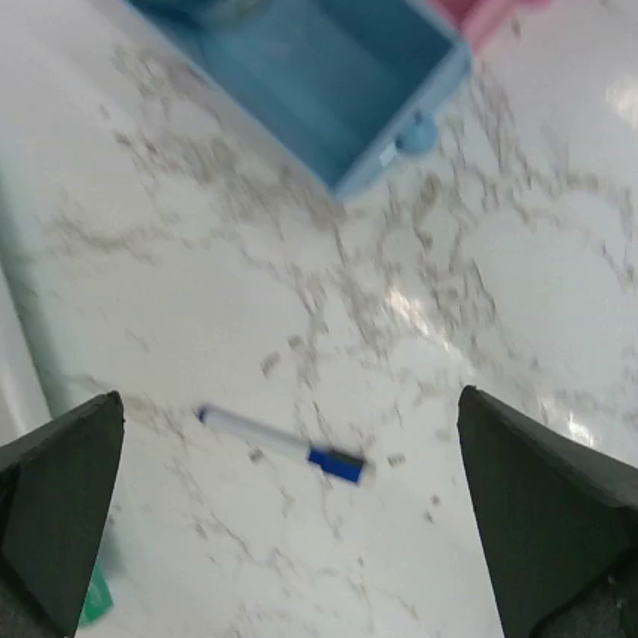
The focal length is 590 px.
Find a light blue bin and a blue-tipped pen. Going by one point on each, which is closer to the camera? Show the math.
Light blue bin: pixel (326, 67), depth ≈ 28.7 cm
Blue-tipped pen: pixel (280, 443), depth ≈ 35.4 cm
Comparison: 28.7 < 35.4
Closer to the camera: light blue bin
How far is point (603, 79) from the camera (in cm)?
26.3
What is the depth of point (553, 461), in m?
0.095
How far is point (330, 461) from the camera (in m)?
0.336
